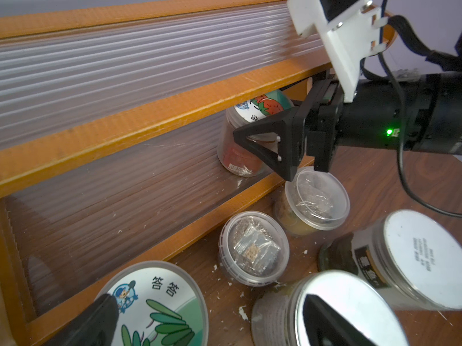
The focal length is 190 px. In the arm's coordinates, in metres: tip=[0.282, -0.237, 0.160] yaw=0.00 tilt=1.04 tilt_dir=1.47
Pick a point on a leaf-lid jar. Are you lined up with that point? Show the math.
Leaf-lid jar: pixel (158, 302)
Going straight down, the gripper lands at: (194, 300)
Gap right in the image ~ -0.026 m
Gap up in the image ~ -0.001 m
Image right, in the arm's axes = (cos(yaw), sin(yaw)) = (cos(0.00), sin(0.00)) = (1.000, 0.000)
Image up, in the arm's axes = (-sin(yaw), cos(yaw)) = (0.000, 1.000)
Move = gap right * image right + gap up * image up = -0.026 * (1.000, 0.000) + (-0.001) * (0.000, 1.000) = (-0.026, -0.001) m
Target = tip + move = (0.282, -0.237) + (-0.026, -0.001) = (0.256, -0.238) m
Length of the move = sqrt((-0.026)**2 + (-0.001)**2) = 0.026 m
Lined up (within 0.02 m)? 0.026 >= 0.02, so no
